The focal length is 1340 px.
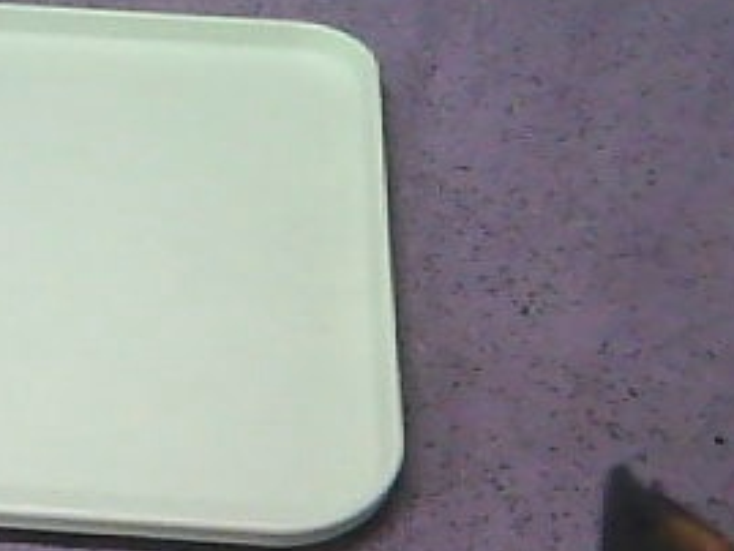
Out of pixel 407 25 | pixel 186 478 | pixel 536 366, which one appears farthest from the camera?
pixel 407 25

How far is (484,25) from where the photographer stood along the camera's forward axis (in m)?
0.570

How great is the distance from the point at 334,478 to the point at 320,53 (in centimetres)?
22.2

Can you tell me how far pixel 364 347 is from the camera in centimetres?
40.2

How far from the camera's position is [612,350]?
0.417 meters

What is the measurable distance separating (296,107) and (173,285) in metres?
0.115

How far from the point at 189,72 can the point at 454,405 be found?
194mm

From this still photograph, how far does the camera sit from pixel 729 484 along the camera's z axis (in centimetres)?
38.0

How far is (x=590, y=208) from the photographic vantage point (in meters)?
0.474

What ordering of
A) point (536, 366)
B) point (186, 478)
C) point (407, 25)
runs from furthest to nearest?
point (407, 25), point (536, 366), point (186, 478)

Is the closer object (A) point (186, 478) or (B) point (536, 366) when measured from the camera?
(A) point (186, 478)

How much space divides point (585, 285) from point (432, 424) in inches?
3.32

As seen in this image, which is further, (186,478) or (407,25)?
(407,25)

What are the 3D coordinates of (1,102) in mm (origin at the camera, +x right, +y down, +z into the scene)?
(-135, -64, 485)

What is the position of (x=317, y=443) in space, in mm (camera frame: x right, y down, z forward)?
(-14, 46, 371)

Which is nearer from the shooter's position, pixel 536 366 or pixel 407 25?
pixel 536 366

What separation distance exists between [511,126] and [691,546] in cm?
41.3

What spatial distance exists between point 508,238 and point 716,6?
20.4cm

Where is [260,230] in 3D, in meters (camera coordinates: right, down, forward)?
(-0.035, -0.015, 0.442)

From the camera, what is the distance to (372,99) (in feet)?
1.638

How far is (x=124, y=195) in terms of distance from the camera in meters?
0.449

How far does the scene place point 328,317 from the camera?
0.412m

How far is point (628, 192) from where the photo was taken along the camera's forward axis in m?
0.483
